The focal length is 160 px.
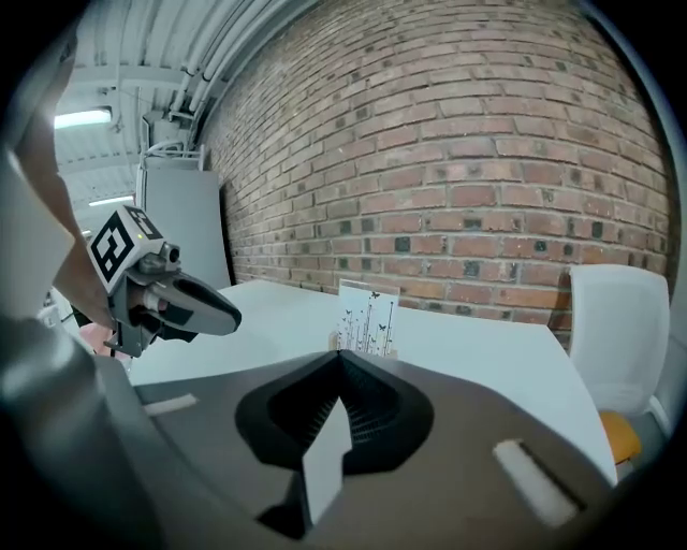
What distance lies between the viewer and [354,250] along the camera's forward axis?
50.1 centimetres

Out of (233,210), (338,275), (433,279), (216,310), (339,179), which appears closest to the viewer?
(216,310)

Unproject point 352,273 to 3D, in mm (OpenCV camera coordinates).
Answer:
(35, 0, 524)

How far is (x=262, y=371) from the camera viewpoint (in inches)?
2.85

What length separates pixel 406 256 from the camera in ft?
1.358

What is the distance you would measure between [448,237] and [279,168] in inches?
27.30

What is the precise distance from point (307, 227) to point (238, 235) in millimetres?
667

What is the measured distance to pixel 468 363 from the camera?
7.97 inches

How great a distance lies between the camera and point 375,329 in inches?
7.70

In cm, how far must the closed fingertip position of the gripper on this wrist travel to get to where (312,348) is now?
21.5

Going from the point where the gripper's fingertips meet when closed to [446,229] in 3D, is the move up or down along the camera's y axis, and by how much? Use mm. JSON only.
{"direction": "up", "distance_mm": 159}

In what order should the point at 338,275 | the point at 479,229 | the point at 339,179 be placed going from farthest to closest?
1. the point at 338,275
2. the point at 339,179
3. the point at 479,229

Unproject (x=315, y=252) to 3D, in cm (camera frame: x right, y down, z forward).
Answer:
(-10.1, -7.7, 59.7)

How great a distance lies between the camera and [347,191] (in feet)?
1.525

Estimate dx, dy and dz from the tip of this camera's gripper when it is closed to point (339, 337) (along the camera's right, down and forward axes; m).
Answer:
(0.004, 0.044, 0.127)

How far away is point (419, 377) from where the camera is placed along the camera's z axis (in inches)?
2.73

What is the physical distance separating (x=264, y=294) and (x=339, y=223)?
16.46 inches

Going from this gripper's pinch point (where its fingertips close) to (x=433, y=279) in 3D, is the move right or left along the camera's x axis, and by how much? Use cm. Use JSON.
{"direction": "right", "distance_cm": 24.3}

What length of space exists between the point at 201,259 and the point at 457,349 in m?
1.313

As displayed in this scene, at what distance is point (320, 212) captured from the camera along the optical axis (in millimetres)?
540

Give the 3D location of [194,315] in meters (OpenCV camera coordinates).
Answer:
(-0.143, 0.041, 0.123)

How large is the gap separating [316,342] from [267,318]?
19.1 centimetres

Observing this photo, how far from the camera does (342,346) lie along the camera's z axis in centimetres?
22.9

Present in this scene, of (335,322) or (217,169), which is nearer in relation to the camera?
(335,322)

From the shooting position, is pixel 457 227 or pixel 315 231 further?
pixel 315 231

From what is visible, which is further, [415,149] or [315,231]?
[315,231]

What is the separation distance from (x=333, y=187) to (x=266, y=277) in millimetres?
609
